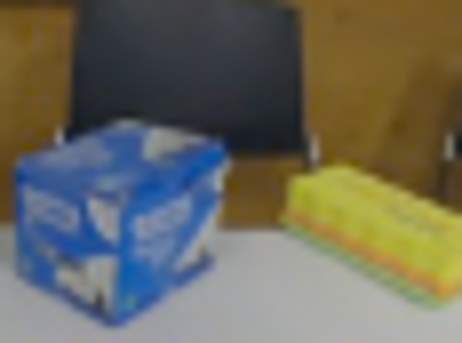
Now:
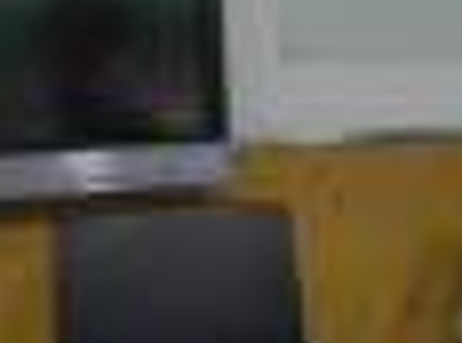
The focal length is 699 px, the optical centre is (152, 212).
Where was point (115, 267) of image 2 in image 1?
[132, 43]
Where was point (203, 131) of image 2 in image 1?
out of view
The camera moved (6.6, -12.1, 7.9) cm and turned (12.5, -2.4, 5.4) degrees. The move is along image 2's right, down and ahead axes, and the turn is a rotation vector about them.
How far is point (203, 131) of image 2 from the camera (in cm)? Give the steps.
Same point in image 1: out of view, so can't triangulate
Estimated depth ≈ 130.6 cm
